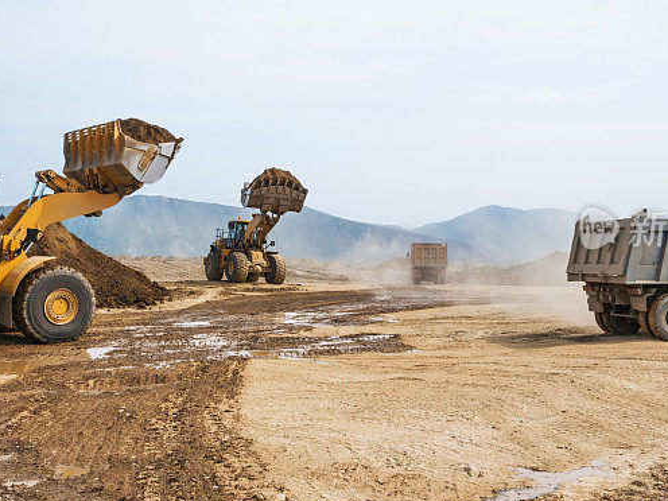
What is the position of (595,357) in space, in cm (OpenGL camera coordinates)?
(412, -168, -1176)

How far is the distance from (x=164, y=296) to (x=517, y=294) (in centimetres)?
1483

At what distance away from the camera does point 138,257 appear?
52.7 m

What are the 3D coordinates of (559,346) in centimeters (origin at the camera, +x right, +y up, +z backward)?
(401, -171, -1329)

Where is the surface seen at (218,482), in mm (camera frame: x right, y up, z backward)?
(-829, -1673, -5437)

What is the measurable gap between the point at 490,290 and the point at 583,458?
29363 millimetres

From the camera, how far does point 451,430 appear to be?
6.97 meters

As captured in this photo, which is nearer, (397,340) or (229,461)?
(229,461)

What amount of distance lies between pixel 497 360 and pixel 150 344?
20.1ft

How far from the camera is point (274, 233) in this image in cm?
3770

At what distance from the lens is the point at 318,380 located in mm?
9492

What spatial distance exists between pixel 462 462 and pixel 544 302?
19880 millimetres

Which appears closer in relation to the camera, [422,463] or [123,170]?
[422,463]

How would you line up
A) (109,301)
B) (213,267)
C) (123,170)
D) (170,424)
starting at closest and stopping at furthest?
1. (170,424)
2. (123,170)
3. (109,301)
4. (213,267)

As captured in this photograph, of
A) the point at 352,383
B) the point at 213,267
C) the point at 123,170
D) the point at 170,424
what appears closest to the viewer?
the point at 170,424

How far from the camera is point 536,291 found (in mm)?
33254

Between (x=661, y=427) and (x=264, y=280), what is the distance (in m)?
27.7

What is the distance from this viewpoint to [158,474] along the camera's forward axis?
18.5ft

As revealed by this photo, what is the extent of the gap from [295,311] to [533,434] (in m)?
14.4

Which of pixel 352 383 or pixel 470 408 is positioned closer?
pixel 470 408

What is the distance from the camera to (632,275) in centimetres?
1332

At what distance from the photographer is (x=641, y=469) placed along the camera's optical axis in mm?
5998

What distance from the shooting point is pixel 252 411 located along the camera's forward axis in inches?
298
